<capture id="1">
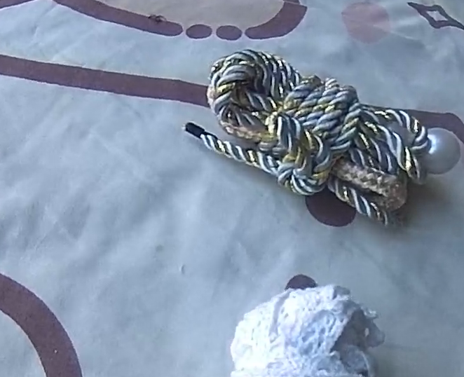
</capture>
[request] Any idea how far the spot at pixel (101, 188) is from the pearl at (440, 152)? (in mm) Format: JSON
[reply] {"result_mm": 128}
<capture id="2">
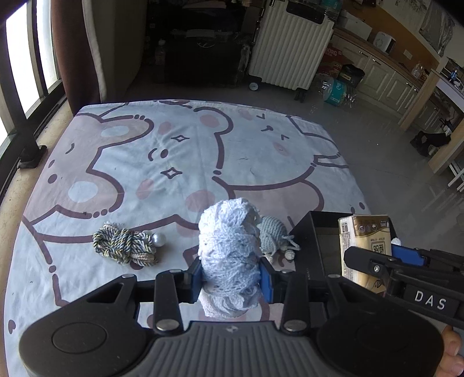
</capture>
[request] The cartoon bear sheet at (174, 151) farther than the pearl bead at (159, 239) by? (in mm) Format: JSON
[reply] {"result_mm": 128}
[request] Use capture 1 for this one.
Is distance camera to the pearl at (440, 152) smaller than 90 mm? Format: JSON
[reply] {"result": false}
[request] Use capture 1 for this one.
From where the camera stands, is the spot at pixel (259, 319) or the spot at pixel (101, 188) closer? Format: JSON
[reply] {"result": "spot at pixel (259, 319)"}
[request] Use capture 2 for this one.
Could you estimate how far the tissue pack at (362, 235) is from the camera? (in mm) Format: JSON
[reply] {"result_mm": 152}
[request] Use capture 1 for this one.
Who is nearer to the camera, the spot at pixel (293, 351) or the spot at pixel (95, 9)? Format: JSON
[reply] {"result": "spot at pixel (293, 351)"}
